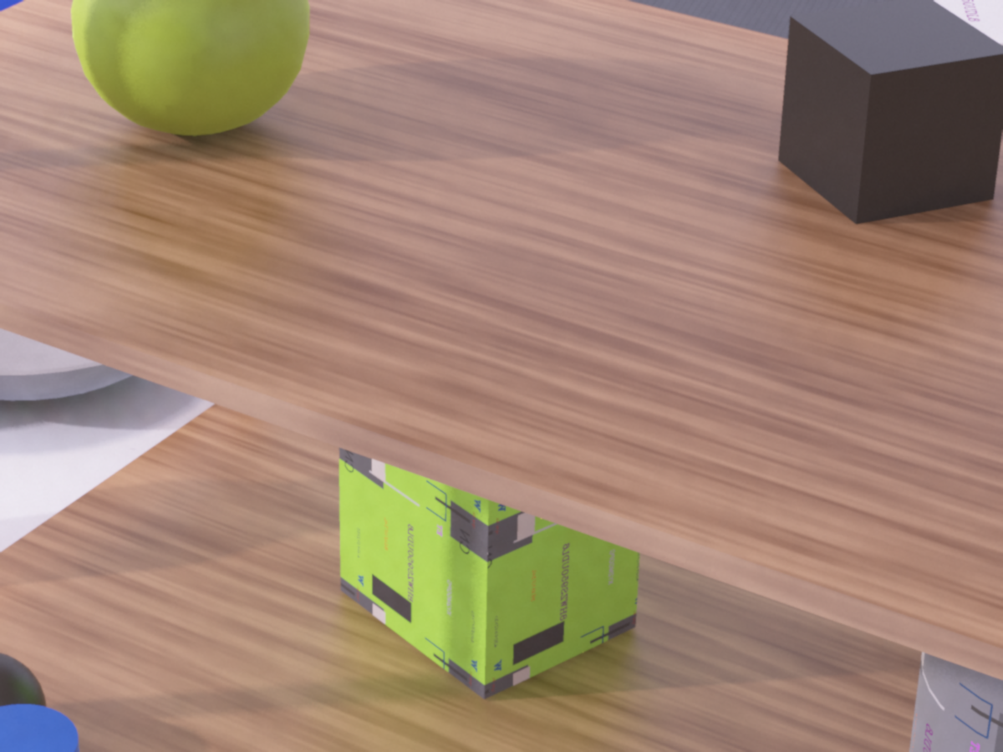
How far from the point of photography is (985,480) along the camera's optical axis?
0.564 metres

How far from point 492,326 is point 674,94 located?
154 mm

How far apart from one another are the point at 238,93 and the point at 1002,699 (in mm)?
257

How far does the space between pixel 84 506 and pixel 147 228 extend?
9.97 inches

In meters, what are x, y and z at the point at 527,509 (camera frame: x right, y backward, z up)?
(0.006, -0.562, -0.029)

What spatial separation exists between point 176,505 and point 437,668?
13.3cm

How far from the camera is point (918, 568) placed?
533mm

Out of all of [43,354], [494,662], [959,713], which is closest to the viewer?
[959,713]

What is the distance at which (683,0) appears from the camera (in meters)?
3.041

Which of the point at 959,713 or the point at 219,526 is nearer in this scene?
the point at 959,713

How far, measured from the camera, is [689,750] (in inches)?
30.84

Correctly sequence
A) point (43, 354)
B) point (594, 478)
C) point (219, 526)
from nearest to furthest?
point (594, 478) < point (219, 526) < point (43, 354)

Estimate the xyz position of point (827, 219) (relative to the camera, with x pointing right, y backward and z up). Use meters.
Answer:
(0.087, -0.677, 0.042)

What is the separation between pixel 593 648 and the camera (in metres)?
0.829

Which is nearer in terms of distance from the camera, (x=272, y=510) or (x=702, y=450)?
(x=702, y=450)

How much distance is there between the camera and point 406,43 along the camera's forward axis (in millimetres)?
777

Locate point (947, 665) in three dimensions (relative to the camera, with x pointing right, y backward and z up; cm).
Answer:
(11.4, -64.9, -7.4)

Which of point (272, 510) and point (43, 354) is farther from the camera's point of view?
point (43, 354)

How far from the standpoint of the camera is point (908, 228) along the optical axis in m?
0.673

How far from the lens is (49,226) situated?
66.4 cm

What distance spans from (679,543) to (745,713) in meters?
0.270

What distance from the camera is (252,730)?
787mm

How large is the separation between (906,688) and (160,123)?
0.303 meters
